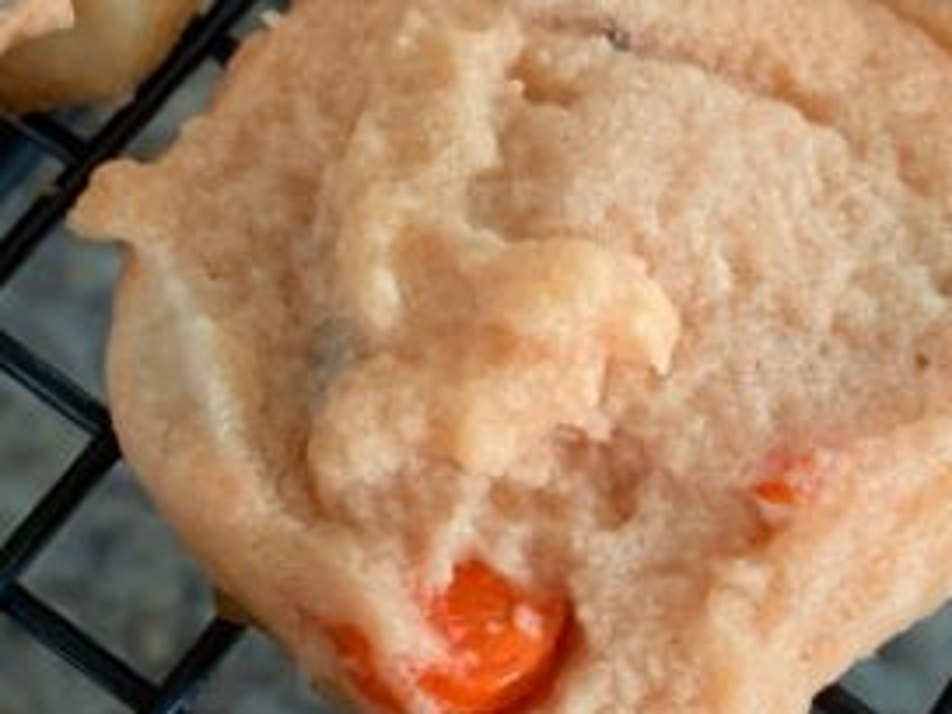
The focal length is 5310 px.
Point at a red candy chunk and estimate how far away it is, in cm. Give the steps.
Location: (470, 649)
Edges: (355, 684), (572, 621)
Apparent size = √((572 - 355)² + (684 - 621)²) = 226 px
Physical size ≈ 1.2 cm
Depth = focal length × physical size / apparent size = 5310 × 1.2 / 226 = 28.2 cm
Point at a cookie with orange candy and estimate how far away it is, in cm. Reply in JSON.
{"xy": [600, 344], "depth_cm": 28.0}
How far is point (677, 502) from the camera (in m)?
0.284
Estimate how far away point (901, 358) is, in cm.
28.8
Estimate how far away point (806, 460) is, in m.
0.283
